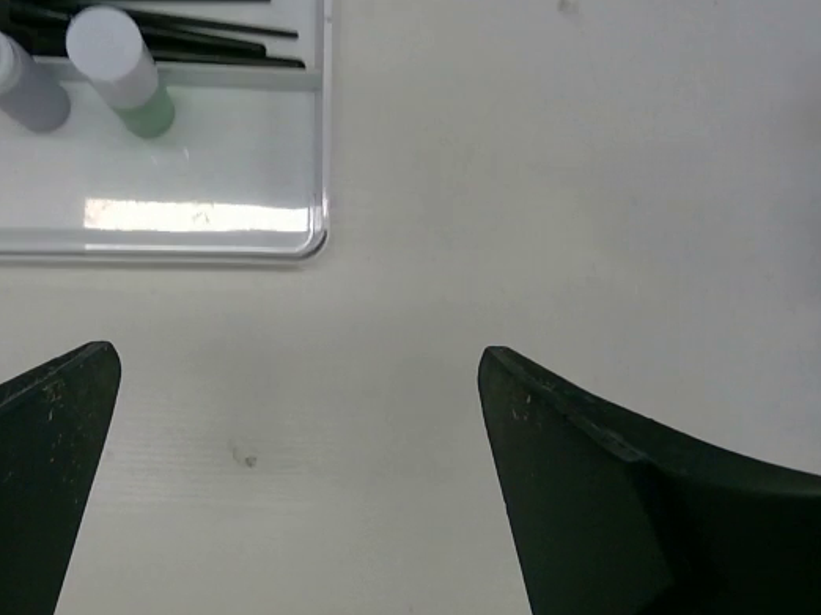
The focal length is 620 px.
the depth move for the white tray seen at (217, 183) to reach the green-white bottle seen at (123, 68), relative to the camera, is closer
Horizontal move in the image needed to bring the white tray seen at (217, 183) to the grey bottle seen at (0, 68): left.
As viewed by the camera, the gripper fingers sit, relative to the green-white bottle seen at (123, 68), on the right.
